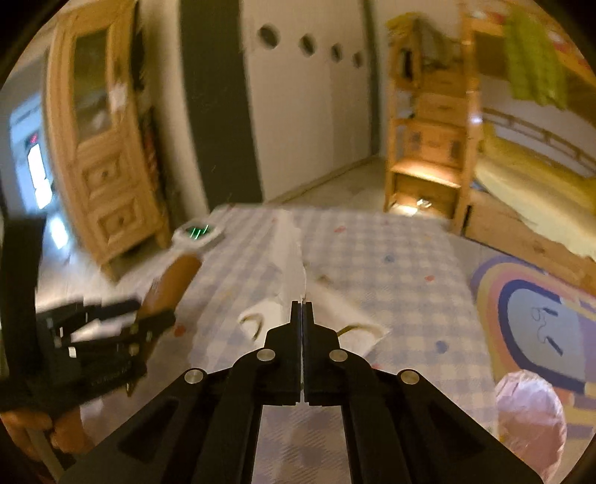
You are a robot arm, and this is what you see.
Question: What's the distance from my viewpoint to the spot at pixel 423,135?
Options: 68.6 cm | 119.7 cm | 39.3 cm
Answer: 119.7 cm

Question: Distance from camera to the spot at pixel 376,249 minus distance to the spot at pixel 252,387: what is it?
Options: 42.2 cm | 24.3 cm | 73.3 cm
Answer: 24.3 cm

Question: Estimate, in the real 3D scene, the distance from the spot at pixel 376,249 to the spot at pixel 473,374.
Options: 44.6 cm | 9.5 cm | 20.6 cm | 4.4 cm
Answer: 20.6 cm

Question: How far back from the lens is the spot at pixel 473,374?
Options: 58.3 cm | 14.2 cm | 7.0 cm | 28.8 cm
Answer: 14.2 cm

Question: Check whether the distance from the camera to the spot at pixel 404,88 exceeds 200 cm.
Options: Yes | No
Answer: No

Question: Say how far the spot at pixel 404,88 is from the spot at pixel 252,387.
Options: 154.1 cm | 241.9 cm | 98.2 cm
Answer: 154.1 cm

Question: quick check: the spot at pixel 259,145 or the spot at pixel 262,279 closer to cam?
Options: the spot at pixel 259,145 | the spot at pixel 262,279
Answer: the spot at pixel 262,279

